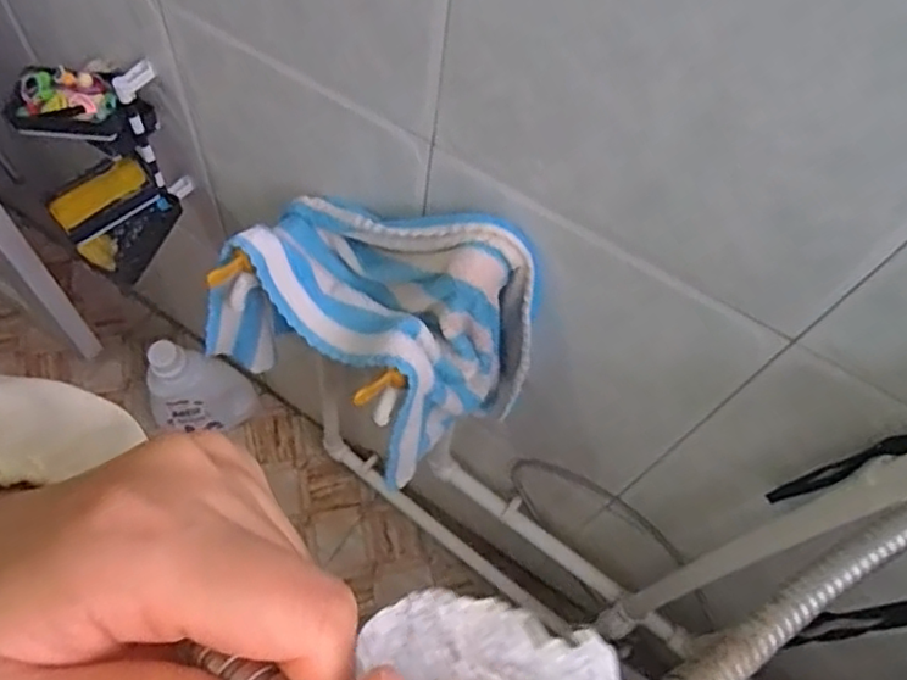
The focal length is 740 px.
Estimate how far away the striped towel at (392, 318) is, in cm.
71.1
